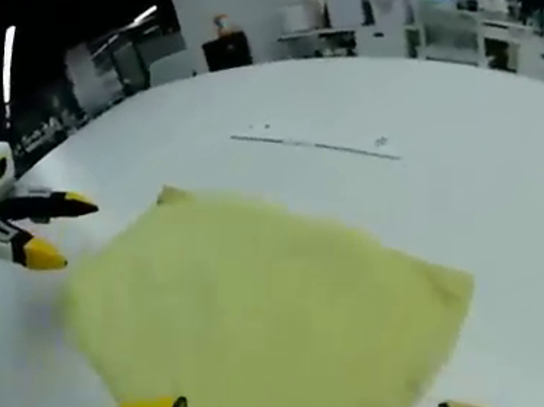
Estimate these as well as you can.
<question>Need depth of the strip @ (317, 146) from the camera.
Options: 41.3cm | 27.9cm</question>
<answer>41.3cm</answer>
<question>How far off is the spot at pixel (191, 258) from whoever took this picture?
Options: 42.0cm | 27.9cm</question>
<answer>27.9cm</answer>
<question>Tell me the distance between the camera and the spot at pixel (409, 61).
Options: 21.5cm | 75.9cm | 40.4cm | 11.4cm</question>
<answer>75.9cm</answer>
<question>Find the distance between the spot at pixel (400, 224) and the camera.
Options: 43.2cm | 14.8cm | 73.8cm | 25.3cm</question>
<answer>25.3cm</answer>
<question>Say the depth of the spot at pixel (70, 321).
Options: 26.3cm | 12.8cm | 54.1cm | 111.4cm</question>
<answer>26.3cm</answer>
